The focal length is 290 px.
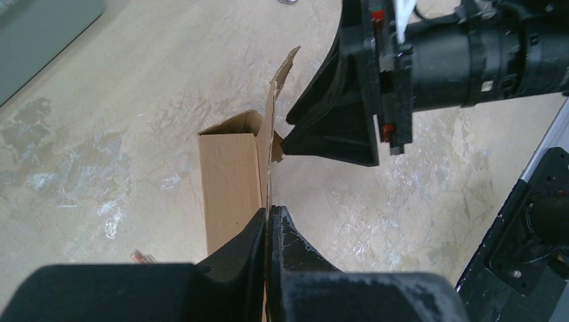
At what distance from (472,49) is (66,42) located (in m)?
0.386

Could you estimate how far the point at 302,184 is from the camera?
1.141 ft

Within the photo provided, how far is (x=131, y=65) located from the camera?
33.3 cm

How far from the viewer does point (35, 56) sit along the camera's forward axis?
0.960 feet

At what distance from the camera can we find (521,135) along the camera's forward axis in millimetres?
404

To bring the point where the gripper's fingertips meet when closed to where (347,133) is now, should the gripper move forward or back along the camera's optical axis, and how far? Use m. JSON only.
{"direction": "forward", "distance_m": 0.060}

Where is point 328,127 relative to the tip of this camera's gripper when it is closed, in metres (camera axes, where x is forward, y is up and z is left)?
(0.062, 0.050, -0.037)

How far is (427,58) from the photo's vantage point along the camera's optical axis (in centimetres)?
16.1

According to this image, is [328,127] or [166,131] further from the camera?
[166,131]

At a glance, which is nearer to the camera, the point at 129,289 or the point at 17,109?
the point at 129,289

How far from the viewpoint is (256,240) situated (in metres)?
0.098

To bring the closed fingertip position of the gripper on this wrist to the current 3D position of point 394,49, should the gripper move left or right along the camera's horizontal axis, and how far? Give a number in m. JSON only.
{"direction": "right", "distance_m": 0.060}

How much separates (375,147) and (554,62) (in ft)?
0.338

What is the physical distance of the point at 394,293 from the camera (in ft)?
0.104

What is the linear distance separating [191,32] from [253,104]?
4.57 inches

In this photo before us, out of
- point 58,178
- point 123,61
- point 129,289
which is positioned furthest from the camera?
point 123,61

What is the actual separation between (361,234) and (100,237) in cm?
29.7

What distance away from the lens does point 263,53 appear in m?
0.358

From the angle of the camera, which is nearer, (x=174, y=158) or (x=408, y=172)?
(x=174, y=158)

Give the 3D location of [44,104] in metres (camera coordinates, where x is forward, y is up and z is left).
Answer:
(0.314, 0.064, 0.269)

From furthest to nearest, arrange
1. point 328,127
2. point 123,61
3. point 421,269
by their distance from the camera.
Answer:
point 421,269 → point 123,61 → point 328,127

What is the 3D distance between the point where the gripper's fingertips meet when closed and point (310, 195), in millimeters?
203

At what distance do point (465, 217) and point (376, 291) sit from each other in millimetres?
414

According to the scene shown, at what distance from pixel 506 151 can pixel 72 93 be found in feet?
1.817

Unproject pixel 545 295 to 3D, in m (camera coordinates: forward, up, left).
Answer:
(0.373, -0.172, -0.335)

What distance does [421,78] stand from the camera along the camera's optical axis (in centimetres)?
16.5

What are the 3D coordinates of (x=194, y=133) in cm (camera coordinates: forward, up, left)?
(33.5, 3.5, 11.0)
